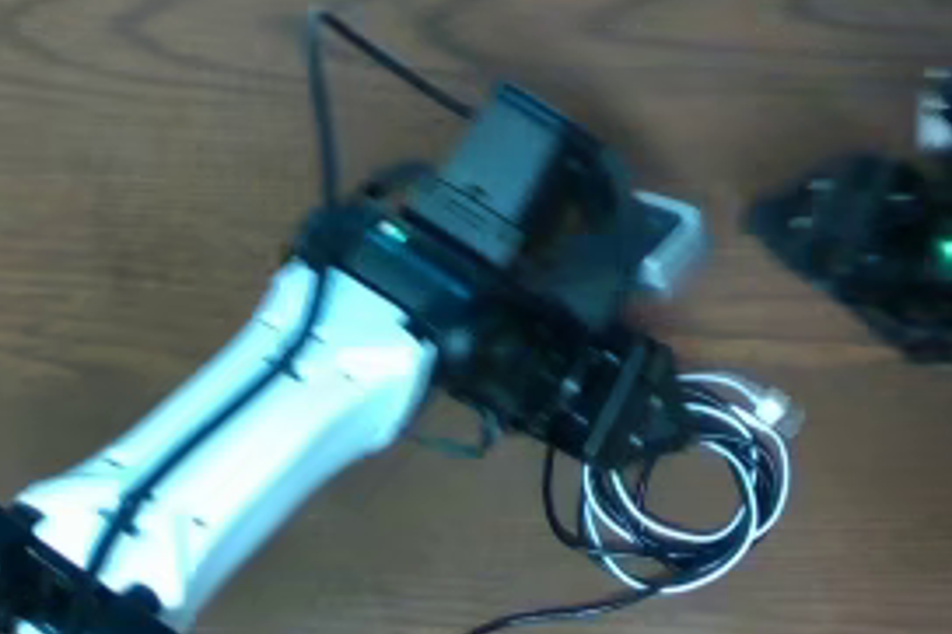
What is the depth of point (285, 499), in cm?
57.0
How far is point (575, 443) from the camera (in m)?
0.74
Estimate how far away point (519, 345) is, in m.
0.71
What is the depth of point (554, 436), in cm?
74.8
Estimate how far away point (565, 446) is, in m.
0.74
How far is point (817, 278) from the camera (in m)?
0.79
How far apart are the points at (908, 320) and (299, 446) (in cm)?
38.6
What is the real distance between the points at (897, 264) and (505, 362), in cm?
20.8
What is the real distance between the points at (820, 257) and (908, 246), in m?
0.04
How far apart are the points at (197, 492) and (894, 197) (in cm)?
42.2
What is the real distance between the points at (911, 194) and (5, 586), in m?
0.49
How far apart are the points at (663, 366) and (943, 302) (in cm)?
13.4
